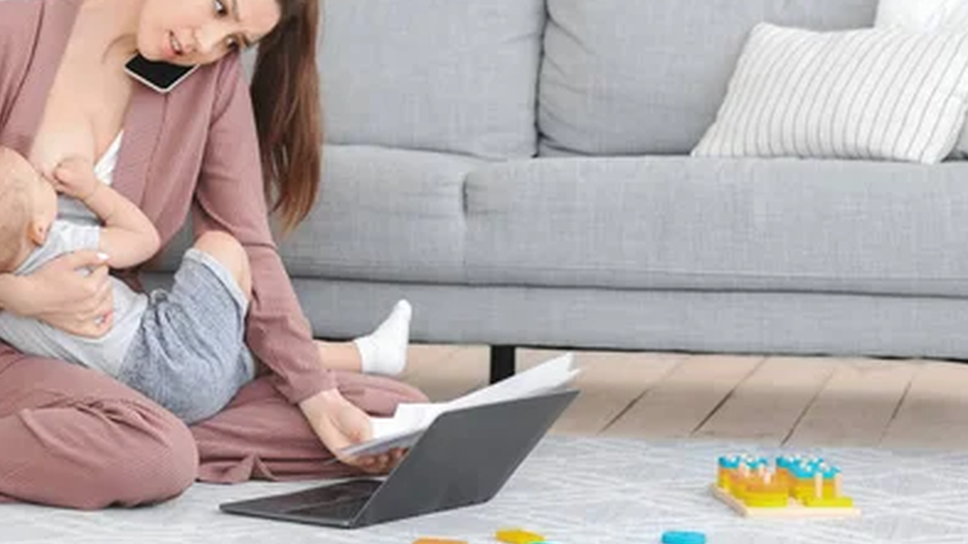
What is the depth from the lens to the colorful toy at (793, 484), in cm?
290.0
